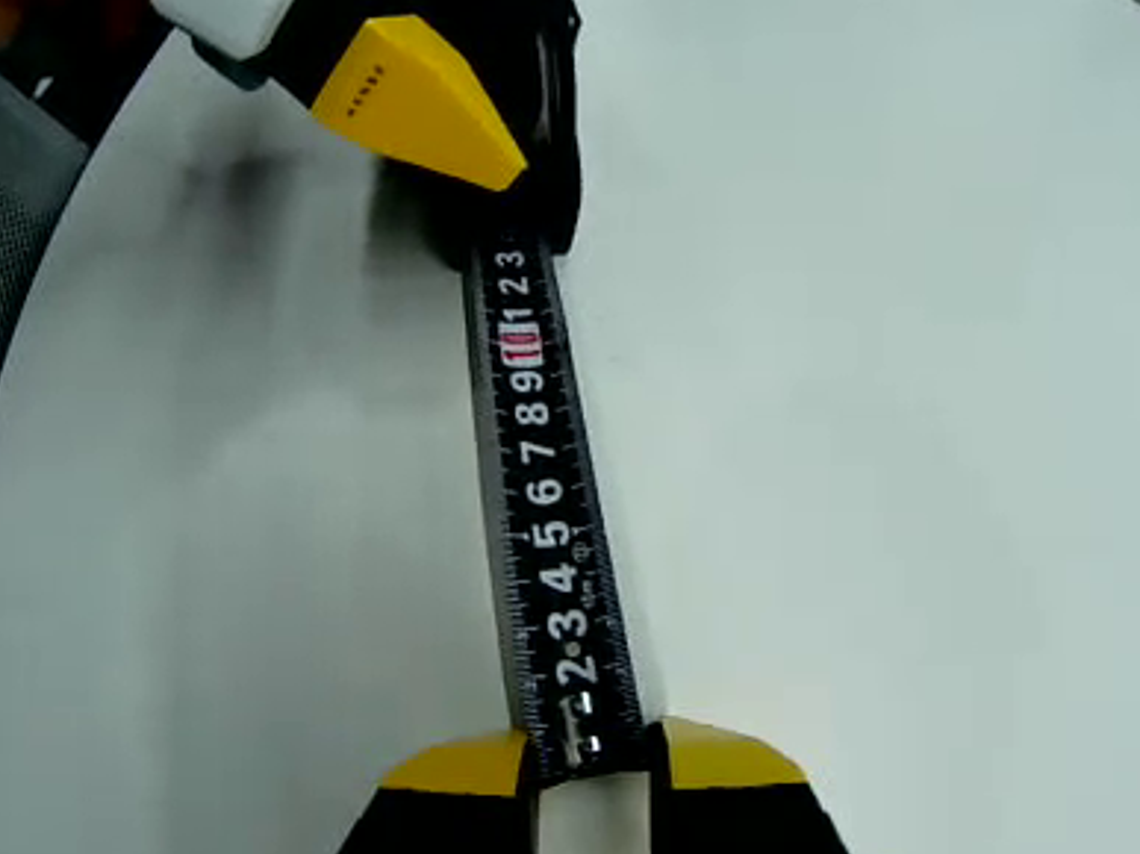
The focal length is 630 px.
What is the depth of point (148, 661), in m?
0.132
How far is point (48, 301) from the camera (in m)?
0.188
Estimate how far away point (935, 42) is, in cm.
25.4
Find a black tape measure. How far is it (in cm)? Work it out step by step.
Position in the image: (558, 596)
Edge pixels: (487, 516), (597, 495)
Size in pixels = √((597 - 487)² + (516 - 495)²) = 112 px
Actual size ≈ 2.4 cm
Depth = focal length × actual size / size in pixels = 630 × 2.4 / 112 = 13.5 cm
